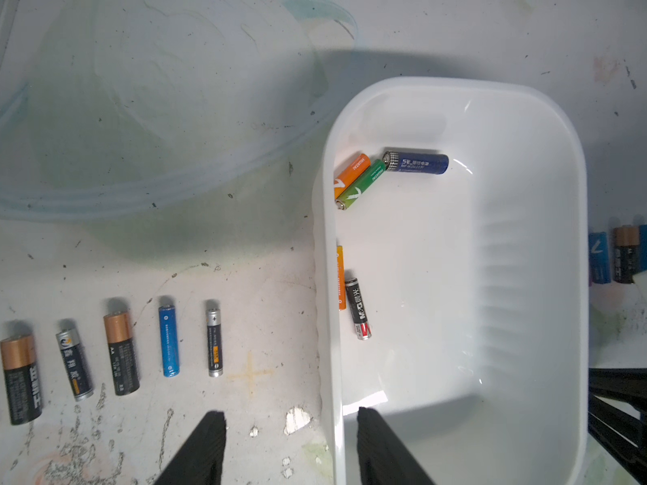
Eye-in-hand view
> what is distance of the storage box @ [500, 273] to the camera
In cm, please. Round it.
23 centimeters
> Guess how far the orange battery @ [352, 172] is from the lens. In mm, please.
198 millimeters
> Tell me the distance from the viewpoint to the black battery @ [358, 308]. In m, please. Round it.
0.20 meters
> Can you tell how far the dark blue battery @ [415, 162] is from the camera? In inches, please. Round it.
8 inches
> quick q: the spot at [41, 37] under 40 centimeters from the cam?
yes
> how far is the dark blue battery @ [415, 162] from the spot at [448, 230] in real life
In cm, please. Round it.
6 centimeters
